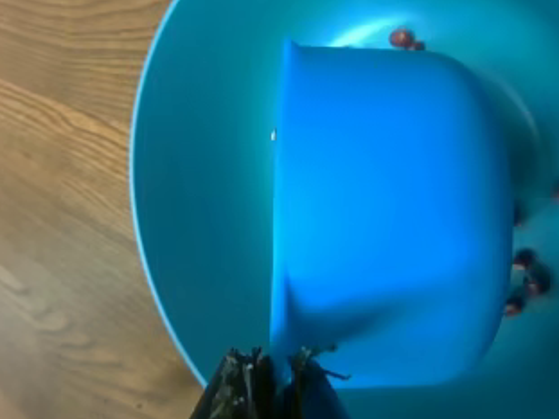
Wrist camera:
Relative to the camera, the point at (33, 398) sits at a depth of 507 mm.
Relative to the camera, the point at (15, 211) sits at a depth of 488 mm.
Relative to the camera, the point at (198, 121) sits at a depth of 225 mm.
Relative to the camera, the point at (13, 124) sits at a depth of 473 mm.
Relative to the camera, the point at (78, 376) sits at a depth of 458 mm.
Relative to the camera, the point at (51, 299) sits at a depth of 467 mm.
